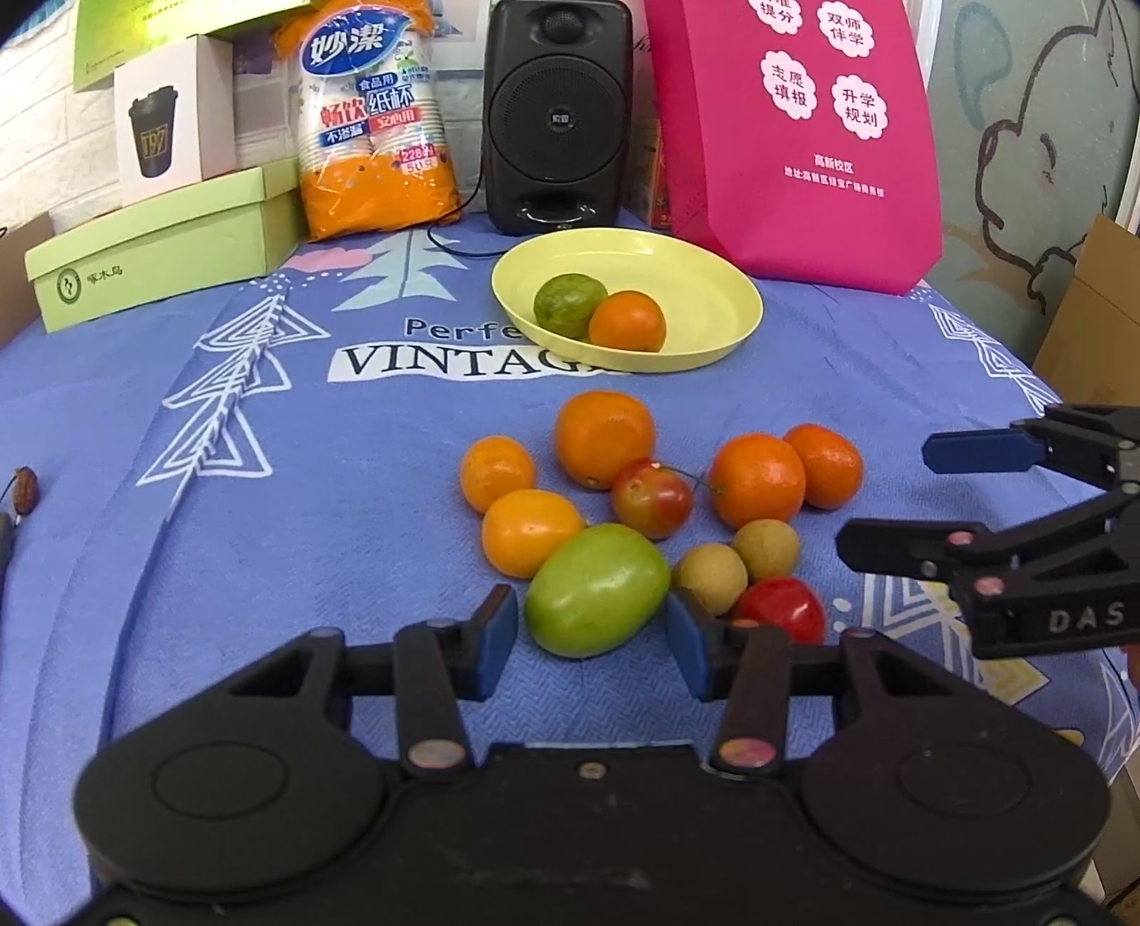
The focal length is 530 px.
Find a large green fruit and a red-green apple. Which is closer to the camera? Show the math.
Large green fruit: at (597, 588), depth ≈ 15.0 cm
Red-green apple: at (651, 497), depth ≈ 19.5 cm
Depths: 15.0 < 19.5
Closer: large green fruit
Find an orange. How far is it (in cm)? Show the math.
Location: (628, 321)
Opposite edges: (591, 316), (665, 324)
Apparent span = √((665 - 591)² + (324 - 316)²) = 74 px
Physical span ≈ 4.2 cm
Distance from the camera = focal length × physical span / apparent span = 530 × 4.2 / 74 = 30.1 cm
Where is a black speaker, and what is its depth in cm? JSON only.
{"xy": [556, 115], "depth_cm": 37.5}
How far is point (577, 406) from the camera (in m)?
0.22
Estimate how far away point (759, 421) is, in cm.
27.4
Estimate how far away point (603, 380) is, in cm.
29.0
